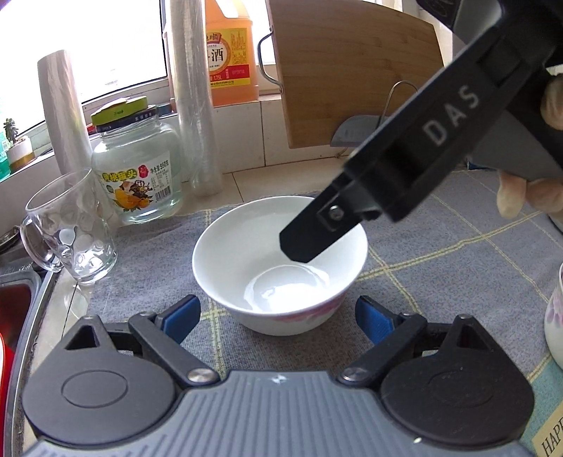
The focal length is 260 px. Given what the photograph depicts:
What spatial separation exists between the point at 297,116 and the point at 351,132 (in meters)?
0.078

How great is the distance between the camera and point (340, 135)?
12.69 inches

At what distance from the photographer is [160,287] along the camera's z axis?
8.07 inches

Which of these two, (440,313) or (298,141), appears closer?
(440,313)

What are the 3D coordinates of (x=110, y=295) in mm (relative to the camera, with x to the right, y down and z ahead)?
(-149, 53, 194)

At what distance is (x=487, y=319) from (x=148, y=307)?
0.898 ft

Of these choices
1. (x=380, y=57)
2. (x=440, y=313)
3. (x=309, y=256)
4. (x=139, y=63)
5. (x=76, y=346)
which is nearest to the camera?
(x=76, y=346)

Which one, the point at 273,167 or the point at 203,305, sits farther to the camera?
the point at 273,167

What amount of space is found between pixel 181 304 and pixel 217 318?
0.063 m

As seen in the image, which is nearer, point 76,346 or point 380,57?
point 76,346

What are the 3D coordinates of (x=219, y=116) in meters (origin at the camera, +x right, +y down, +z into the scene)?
(-0.086, -0.173, 0.344)

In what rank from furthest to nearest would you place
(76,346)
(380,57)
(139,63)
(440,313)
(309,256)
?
(139,63) → (380,57) → (440,313) → (309,256) → (76,346)

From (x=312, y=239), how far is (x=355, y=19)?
15.45 inches

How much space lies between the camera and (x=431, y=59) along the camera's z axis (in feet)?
1.119

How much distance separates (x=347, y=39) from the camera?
29.0cm

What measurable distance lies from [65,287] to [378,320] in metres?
0.284

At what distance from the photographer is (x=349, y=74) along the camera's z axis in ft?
1.004

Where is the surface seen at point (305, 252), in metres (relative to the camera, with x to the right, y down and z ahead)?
(0.011, 0.006, 0.107)

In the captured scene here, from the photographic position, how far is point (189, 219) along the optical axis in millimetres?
278

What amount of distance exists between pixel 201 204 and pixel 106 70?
1.194 feet

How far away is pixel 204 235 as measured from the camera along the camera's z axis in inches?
6.87

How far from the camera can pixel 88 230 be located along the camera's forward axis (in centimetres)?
19.8

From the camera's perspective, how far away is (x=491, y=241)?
0.753 feet
